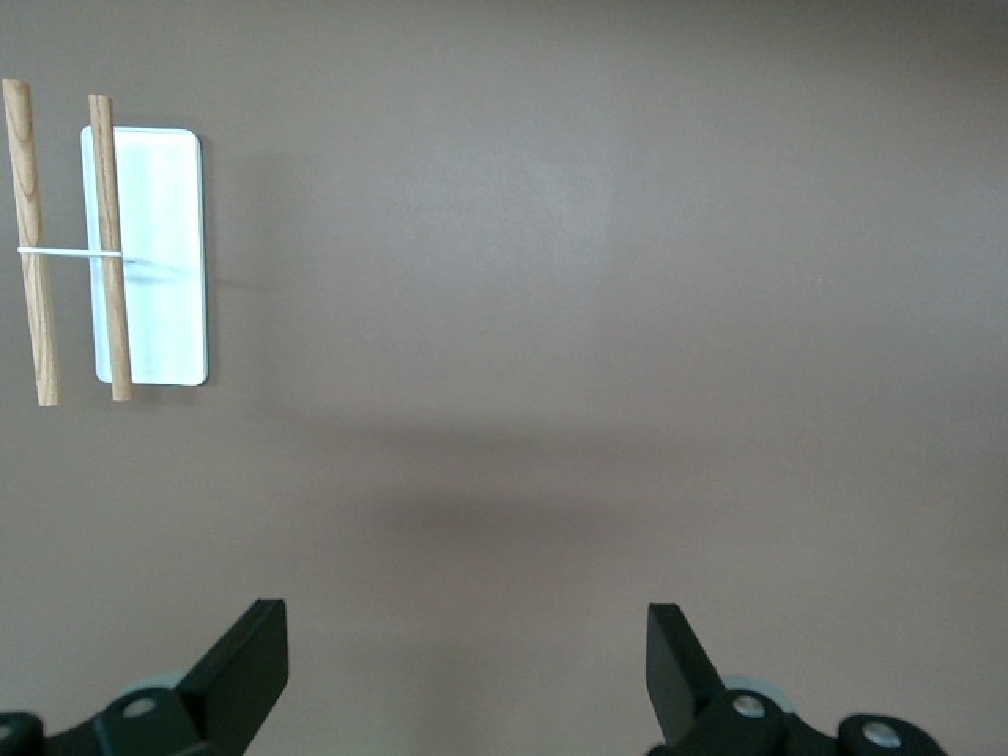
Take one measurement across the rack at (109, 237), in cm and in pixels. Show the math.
Physical size ≈ 23.5 cm
Edge pixels: (99, 95), (127, 396)
Size in the image = √((127 − 99)² + (396 − 95)²) = 302 px
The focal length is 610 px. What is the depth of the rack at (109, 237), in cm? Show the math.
Depth = focal length × physical size / size in the image = 610 × 23.5 / 302 = 47.5 cm
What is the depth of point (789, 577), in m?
0.635
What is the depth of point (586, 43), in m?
0.556
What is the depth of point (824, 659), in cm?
64.9
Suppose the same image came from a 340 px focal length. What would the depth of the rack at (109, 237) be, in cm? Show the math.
Depth = focal length × physical size / size in the image = 340 × 23.5 / 302 = 26.5 cm
